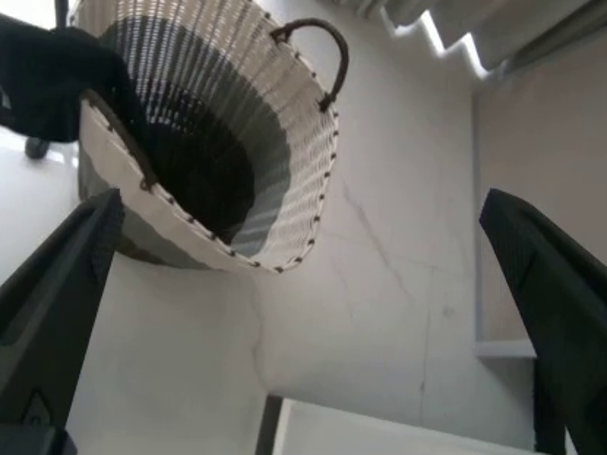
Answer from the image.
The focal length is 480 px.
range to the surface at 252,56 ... 80.5 cm.
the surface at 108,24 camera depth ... 73.5 cm.
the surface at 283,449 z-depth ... 96.2 cm.
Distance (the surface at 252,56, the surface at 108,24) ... 24.1 cm.
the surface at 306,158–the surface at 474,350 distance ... 86.5 cm.
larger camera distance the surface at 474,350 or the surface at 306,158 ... The surface at 474,350.
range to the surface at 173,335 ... 100.0 cm.
